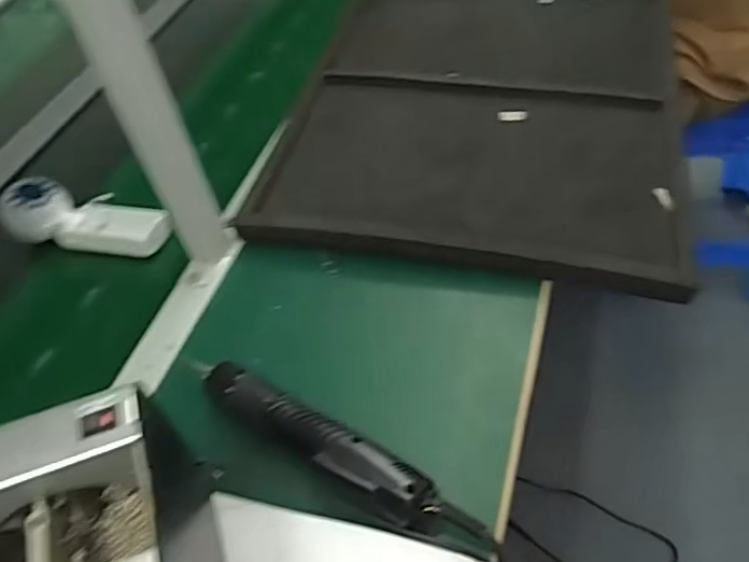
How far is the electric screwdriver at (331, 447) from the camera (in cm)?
47.1
